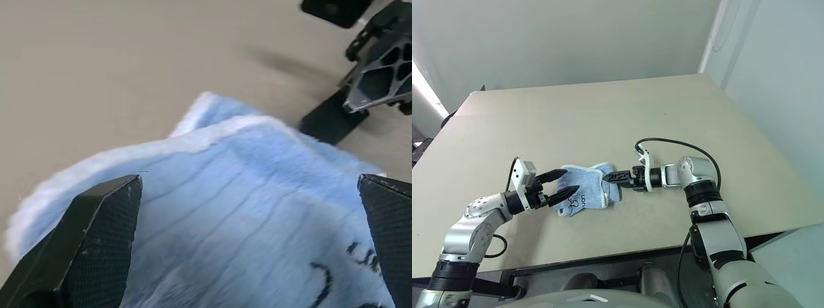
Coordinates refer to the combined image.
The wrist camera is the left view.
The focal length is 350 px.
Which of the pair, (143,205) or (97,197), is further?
(143,205)

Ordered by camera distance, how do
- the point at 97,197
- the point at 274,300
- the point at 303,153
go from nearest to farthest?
1. the point at 97,197
2. the point at 274,300
3. the point at 303,153

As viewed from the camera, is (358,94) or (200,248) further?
(358,94)

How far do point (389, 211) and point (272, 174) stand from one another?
0.062 m

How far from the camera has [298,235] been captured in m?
0.120

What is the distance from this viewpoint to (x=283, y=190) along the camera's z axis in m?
0.137

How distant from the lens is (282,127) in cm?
16.7

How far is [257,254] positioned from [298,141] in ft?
0.221

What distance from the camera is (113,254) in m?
0.078

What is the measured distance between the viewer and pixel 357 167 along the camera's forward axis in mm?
167

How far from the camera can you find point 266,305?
4.03 inches

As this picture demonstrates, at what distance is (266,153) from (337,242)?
4.9cm

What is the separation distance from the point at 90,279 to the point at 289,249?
7.0cm

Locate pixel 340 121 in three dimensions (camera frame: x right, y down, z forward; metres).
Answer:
(0.090, -0.022, 0.228)

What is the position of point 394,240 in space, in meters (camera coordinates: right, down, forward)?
(0.045, 0.021, 0.081)

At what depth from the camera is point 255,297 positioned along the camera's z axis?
0.103 meters

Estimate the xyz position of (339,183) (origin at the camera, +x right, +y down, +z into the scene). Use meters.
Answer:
(0.056, 0.012, 0.144)

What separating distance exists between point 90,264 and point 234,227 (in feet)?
0.190

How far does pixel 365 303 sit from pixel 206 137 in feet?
0.291

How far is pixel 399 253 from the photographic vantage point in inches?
3.07

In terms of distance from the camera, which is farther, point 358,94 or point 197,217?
point 358,94

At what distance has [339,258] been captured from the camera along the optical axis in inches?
4.61

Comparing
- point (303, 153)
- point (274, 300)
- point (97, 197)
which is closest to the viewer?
point (97, 197)
